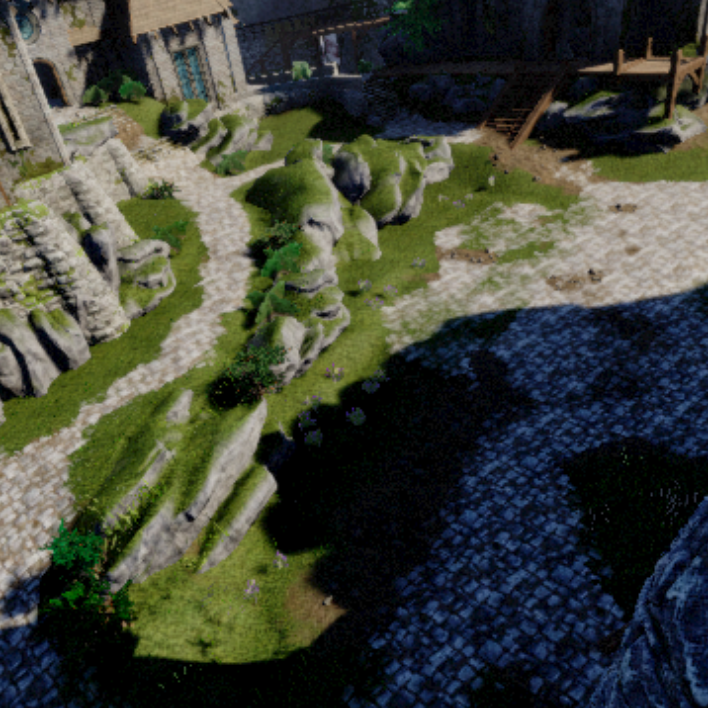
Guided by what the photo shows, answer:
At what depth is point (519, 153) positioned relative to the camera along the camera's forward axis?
36762 mm

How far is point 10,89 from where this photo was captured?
75.2 feet

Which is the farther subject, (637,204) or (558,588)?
(637,204)

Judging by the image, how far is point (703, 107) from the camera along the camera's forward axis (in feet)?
122

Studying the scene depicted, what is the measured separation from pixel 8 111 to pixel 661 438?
2433cm

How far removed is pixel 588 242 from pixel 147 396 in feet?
65.7

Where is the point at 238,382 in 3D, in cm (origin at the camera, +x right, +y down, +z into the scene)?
(-369, 98, 1967)

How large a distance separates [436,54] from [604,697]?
5033 cm

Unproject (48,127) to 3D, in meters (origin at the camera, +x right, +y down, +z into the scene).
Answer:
(-11.63, -8.44, 24.10)

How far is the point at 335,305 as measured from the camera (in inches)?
943

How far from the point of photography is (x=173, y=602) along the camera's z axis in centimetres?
1444

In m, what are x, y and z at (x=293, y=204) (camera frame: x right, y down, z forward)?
(-2.83, -6.57, 29.13)

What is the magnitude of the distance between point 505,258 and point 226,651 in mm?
20765

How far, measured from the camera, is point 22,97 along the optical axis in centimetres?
2325

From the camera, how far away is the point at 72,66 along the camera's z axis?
1591 inches

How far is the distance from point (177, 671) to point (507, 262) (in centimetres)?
2145

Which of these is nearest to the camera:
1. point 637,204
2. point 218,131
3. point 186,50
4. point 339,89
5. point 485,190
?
point 637,204

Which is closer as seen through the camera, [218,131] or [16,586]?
[16,586]

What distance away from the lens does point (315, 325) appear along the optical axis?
875 inches

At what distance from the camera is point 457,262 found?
29177 mm

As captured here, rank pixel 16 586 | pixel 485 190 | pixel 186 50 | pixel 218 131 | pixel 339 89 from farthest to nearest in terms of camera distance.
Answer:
pixel 339 89, pixel 186 50, pixel 218 131, pixel 485 190, pixel 16 586

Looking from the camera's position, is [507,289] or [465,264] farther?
[465,264]

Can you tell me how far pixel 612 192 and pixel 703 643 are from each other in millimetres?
32654
